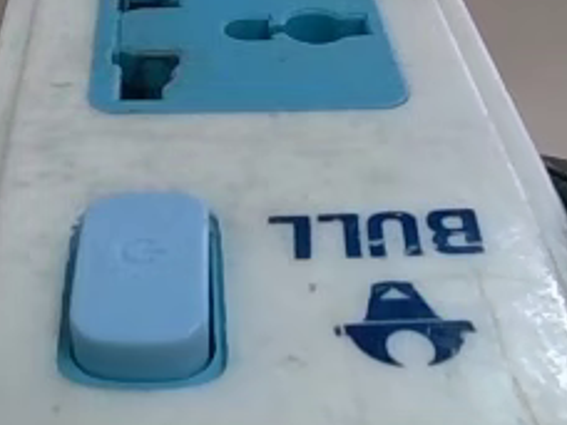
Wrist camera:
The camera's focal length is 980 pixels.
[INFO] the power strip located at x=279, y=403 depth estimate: 69 mm
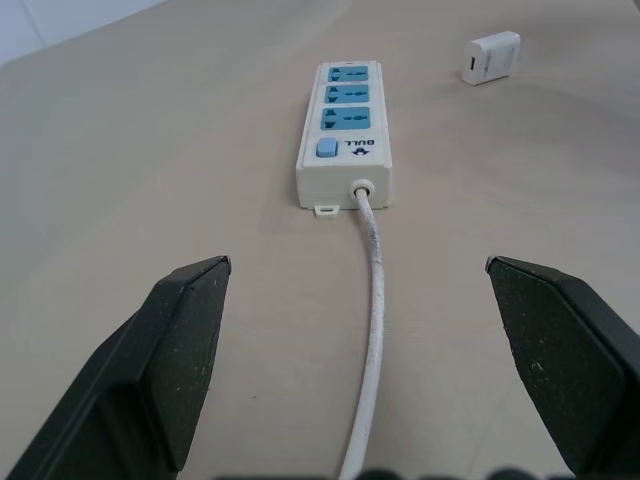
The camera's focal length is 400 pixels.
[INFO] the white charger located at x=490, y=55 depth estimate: 353 mm
